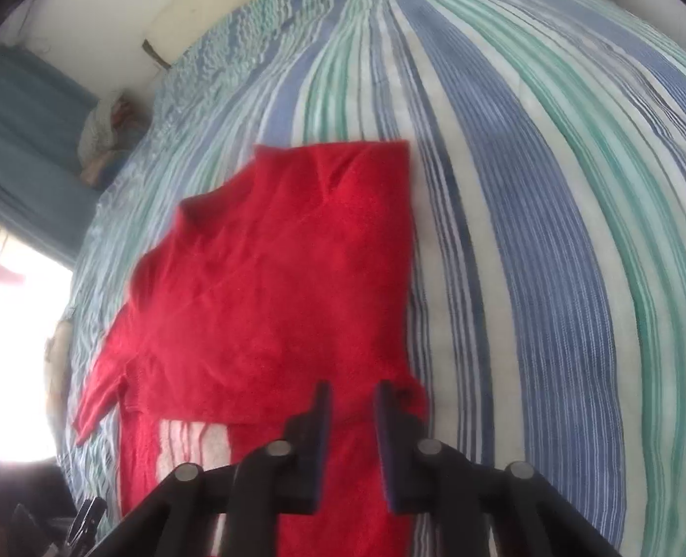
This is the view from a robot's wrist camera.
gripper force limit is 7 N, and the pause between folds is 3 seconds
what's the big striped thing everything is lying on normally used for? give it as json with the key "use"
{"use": "covering a bed"}
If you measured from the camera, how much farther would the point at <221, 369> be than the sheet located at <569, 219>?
2.8 inches.
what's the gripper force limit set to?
7 N
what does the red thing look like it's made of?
soft fabric
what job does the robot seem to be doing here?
it seems to be folding a piece of clothing on a bed.
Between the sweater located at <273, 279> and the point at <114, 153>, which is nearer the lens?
The sweater located at <273, 279>.
